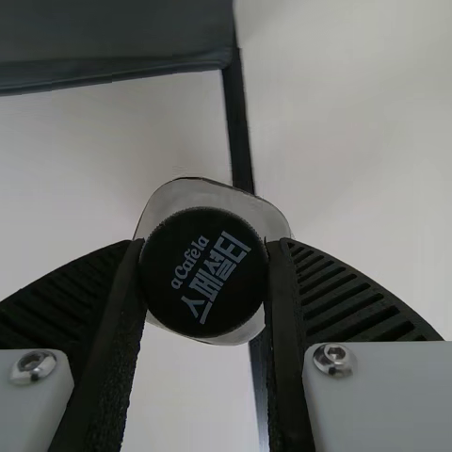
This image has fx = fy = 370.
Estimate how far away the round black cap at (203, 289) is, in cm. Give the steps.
Real span ≈ 3.7 cm
Opposite edges: (203, 207), (203, 336)
Span in pixels = 336 − 207 = 129 px
Depth = focal length × real span / span in pixels = 370 × 3.7 / 129 = 10.6 cm
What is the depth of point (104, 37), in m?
0.256
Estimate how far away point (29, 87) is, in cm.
30.6
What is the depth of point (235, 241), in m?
0.103
